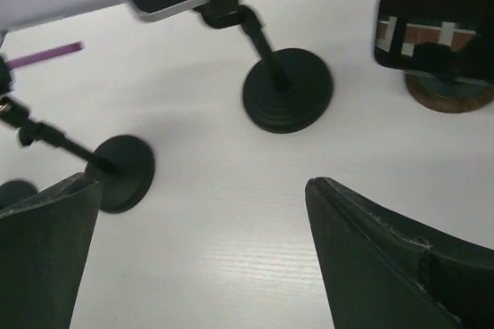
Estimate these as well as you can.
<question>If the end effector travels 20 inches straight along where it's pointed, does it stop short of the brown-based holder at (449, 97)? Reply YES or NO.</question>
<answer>NO</answer>
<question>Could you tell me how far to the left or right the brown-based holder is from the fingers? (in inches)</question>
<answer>right 9.5 inches</answer>
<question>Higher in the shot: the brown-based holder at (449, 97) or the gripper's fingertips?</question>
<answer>the brown-based holder at (449, 97)</answer>
